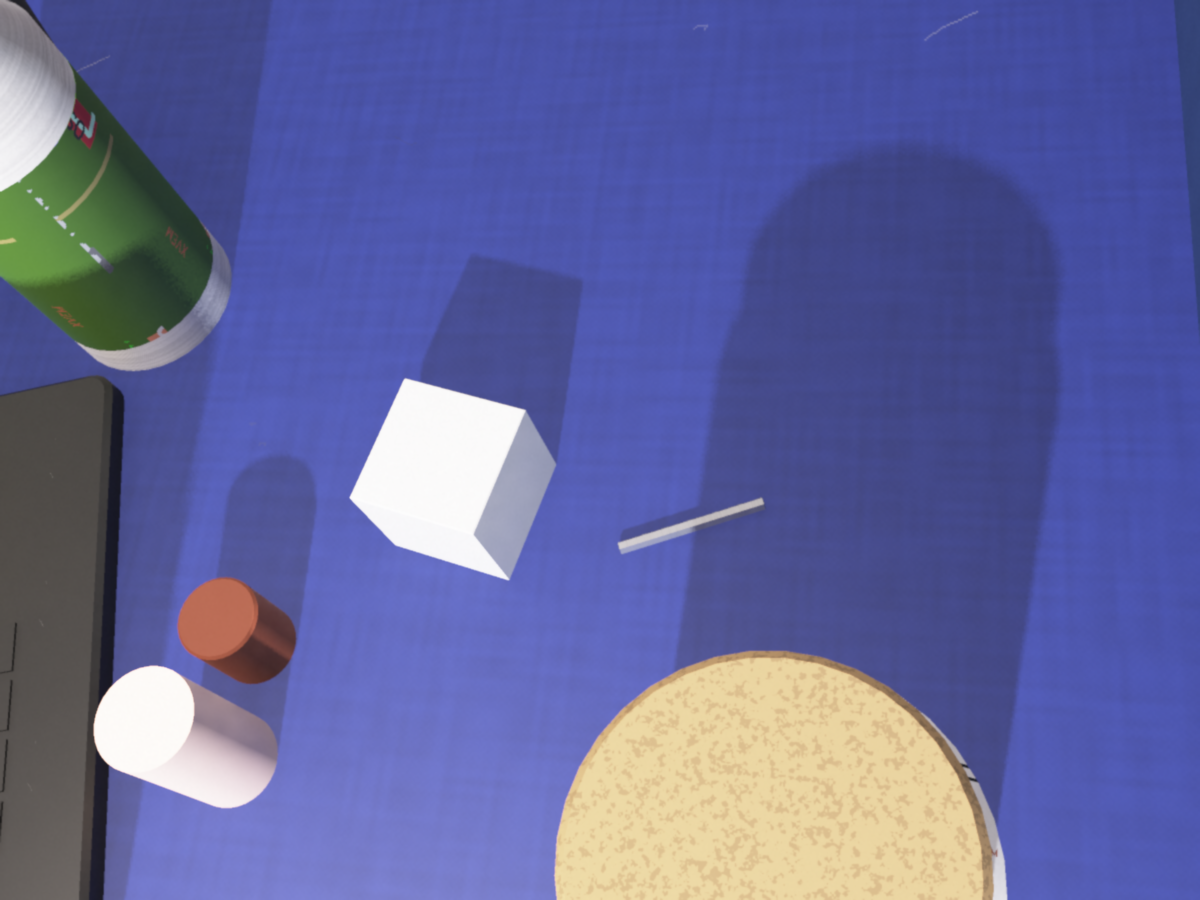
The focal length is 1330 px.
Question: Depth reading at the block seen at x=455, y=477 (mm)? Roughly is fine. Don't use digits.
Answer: Three hundred eighty-six millimetres

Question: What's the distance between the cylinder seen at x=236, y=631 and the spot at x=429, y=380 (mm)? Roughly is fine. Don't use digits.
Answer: One hundred eight millimetres

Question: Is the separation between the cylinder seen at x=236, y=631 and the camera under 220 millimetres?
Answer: No

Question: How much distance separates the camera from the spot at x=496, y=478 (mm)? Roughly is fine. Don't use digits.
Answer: Three hundred eighty-four millimetres

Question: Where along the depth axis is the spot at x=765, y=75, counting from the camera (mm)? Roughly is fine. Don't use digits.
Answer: Four hundred seventy-four millimetres

